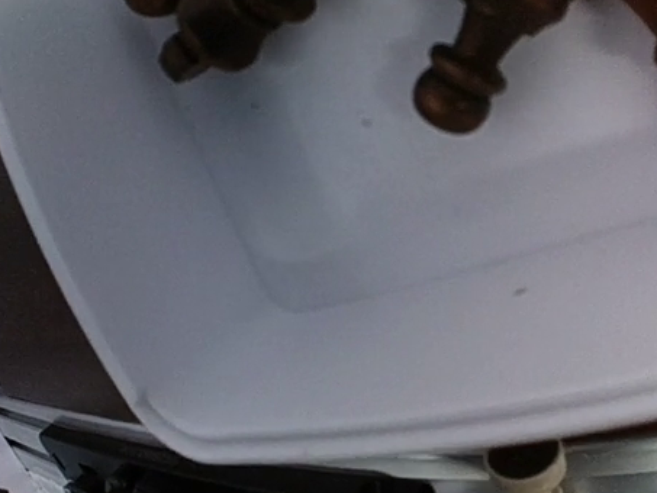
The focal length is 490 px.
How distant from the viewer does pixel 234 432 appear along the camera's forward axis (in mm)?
67

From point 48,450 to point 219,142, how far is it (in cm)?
21.6

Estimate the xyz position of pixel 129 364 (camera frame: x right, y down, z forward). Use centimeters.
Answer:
(-3.2, 1.8, 7.2)

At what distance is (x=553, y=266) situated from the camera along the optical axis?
0.226 feet

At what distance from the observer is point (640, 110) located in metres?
0.058

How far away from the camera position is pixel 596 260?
63 mm

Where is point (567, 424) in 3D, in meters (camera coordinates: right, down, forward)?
(0.023, 0.018, 0.042)

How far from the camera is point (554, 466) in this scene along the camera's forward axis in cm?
8.1

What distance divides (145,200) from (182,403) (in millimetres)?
35

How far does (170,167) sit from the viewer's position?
90 mm

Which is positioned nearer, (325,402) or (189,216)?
(325,402)

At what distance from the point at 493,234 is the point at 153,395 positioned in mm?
62

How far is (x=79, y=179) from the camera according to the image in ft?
0.237

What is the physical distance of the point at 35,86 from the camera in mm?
68

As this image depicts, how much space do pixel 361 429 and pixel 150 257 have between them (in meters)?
0.048

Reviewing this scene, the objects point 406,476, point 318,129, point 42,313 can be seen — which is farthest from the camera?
point 42,313

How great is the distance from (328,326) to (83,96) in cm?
6.0

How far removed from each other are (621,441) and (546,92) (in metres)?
0.072

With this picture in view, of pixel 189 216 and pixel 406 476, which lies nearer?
pixel 189 216

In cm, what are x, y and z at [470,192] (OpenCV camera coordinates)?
(2.3, -0.9, 7.6)

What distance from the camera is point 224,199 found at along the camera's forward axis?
9.9 centimetres

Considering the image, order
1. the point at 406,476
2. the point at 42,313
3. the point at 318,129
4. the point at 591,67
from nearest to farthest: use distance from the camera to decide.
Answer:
1. the point at 591,67
2. the point at 318,129
3. the point at 406,476
4. the point at 42,313
